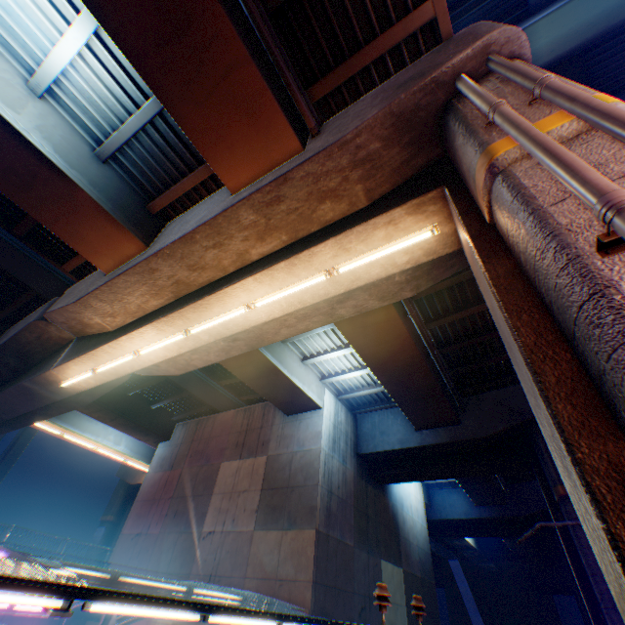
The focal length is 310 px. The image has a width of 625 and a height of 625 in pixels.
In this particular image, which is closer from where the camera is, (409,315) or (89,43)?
(89,43)

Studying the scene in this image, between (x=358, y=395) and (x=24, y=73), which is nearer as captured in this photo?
(x=24, y=73)

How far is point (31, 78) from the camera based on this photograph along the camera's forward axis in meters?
7.68

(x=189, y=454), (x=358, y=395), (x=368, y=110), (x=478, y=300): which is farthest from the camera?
(x=189, y=454)

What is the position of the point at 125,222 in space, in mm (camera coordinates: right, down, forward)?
(-5236, -2529, 8750)

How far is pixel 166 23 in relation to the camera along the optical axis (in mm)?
5559

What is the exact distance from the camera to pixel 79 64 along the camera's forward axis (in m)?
7.46

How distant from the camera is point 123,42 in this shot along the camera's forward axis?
580 cm

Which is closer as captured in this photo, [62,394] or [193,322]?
[193,322]

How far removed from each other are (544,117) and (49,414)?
73.0 feet

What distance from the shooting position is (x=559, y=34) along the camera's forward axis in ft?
55.6

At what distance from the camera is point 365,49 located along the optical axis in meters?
6.62

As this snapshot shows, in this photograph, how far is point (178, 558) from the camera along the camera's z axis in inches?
549

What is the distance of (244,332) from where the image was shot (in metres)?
10.2

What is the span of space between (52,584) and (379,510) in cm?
1611

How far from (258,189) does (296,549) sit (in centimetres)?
1237

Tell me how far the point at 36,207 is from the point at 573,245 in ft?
37.9

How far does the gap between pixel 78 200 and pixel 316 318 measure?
7127 millimetres

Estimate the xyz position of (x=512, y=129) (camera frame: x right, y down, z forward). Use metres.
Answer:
(2.31, -2.12, 3.62)

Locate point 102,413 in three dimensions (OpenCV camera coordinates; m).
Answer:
(-11.97, 5.75, 17.78)

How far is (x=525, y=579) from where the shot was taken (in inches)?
1660

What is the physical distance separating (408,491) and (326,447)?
11453mm

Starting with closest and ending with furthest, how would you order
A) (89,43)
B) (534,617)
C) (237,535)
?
(89,43) → (237,535) → (534,617)
